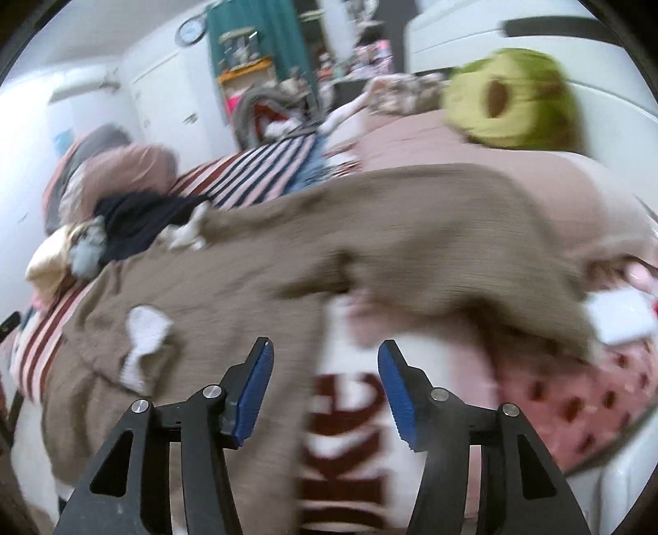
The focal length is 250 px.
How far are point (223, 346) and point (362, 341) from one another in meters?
0.130

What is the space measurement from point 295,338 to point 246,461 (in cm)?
11.3

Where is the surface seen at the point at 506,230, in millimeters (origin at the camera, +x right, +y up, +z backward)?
(130, 35, -141)

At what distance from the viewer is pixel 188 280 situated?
33.8 cm

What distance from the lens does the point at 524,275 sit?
11.9 centimetres

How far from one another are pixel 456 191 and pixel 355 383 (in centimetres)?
17.7

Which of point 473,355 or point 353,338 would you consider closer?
point 473,355

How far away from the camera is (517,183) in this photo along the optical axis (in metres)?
0.154

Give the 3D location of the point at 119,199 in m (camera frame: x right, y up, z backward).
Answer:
(-0.621, 0.247, -0.565)

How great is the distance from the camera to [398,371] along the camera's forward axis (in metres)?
0.087

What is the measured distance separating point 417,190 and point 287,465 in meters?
0.250

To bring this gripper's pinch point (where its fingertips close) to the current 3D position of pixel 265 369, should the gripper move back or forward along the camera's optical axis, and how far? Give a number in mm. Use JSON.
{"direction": "back", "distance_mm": 32}

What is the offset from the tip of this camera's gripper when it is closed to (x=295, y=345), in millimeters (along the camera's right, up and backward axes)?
(-23, -18, -80)

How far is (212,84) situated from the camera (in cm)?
213.3

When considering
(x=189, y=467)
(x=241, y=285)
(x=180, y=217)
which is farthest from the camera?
(x=180, y=217)

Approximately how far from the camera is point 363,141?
0.632m

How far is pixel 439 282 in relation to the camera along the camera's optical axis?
0.561ft

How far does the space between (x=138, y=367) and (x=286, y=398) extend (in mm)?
151

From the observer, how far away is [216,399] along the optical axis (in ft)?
0.227

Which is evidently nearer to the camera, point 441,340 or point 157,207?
point 441,340

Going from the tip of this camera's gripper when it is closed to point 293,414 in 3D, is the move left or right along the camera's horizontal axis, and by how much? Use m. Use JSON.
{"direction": "left", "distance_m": 0.021}

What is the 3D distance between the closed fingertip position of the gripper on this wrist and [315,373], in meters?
0.079

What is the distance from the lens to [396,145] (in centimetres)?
45.8

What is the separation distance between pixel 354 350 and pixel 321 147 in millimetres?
872

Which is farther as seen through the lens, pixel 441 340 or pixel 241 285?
pixel 241 285

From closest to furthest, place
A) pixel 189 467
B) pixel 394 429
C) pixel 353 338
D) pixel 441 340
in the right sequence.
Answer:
pixel 189 467
pixel 394 429
pixel 441 340
pixel 353 338

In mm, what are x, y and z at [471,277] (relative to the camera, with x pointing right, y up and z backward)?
(100, 2, -148)
